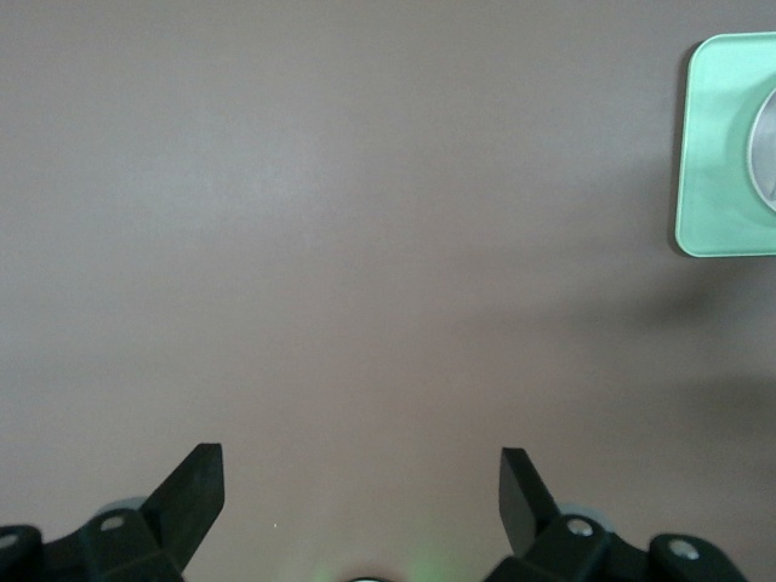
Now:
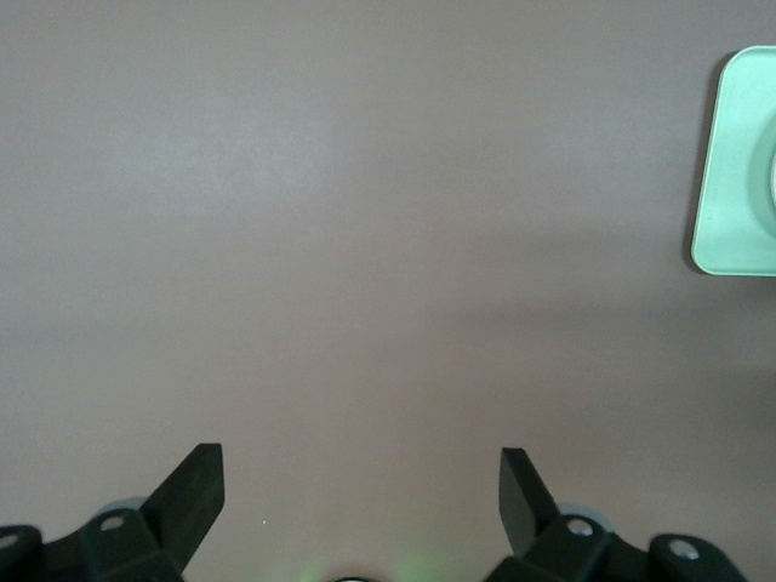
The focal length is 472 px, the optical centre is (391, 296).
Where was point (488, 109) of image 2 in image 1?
[467, 111]
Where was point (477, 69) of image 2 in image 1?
[454, 74]
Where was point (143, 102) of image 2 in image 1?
[141, 125]
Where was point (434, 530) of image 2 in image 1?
[443, 526]
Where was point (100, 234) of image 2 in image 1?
[105, 253]
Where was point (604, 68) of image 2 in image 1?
[576, 65]
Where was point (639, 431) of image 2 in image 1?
[639, 416]
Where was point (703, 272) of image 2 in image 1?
[689, 255]
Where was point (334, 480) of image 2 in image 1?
[341, 481]
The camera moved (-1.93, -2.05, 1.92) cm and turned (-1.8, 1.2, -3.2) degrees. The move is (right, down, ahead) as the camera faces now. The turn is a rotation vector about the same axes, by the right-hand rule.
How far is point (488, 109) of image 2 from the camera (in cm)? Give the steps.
Same point in image 1: (467, 111)
Lens distortion: small
With the camera's turn undone = (467, 111) rotated by (1.8, -1.2, 3.2) degrees = (469, 99)
Disparity in x = 469 - 488 = -19 px
Pixels from centre = 469 - 391 = 78 px
Depth = (focal length * move right - pixels from centre * move ahead) / disparity = (472 * (-1.93) - 78 * 1.92) / (-19) = (-910.96 - 149.76) / (-19) = -1060.72 / (-19) = 55.8 cm
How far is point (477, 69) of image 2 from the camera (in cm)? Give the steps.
Same point in image 1: (454, 74)
Lens distortion: small
With the camera's turn undone = (454, 74) rotated by (1.8, -1.2, 3.2) degrees = (458, 60)
Disparity in x = 458 - 477 = -19 px
Pixels from centre = 458 - 391 = 67 px
Depth = (focal length * move right - pixels from centre * move ahead) / disparity = (472 * (-1.93) - 67 * 1.92) / (-19) = (-910.96 - 128.64) / (-19) = -1039.6 / (-19) = 54.7 cm
